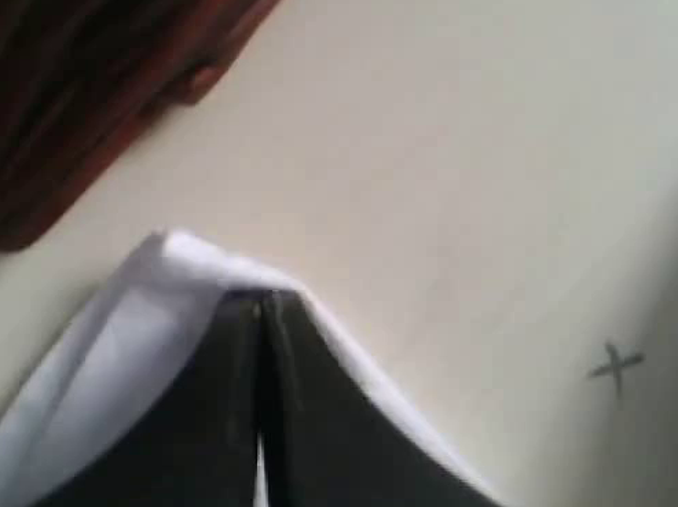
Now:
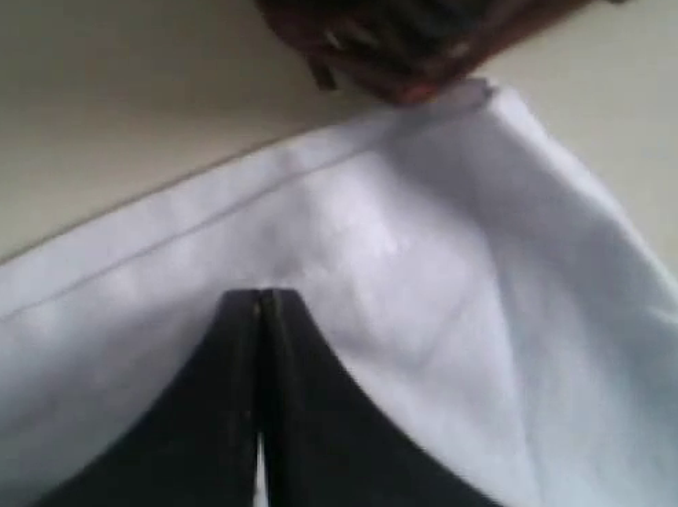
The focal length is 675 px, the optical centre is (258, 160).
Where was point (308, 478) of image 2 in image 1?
on the gripper
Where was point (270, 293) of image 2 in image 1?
on the gripper
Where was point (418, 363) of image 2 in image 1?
hidden
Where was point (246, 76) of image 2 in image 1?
out of view
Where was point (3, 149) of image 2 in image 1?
out of view
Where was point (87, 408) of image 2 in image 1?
out of view
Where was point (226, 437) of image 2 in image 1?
on the gripper
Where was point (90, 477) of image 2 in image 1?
on the gripper
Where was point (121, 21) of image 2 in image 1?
out of view
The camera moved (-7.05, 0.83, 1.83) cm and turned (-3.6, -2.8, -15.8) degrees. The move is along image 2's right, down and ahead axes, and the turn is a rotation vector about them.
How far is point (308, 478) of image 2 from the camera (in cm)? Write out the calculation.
In image 1: it moves with the camera, so can't triangulate
Estimated depth ≈ 6.5 cm
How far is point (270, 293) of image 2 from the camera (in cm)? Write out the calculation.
In image 1: it moves with the camera, so can't triangulate
Estimated depth ≈ 11.4 cm
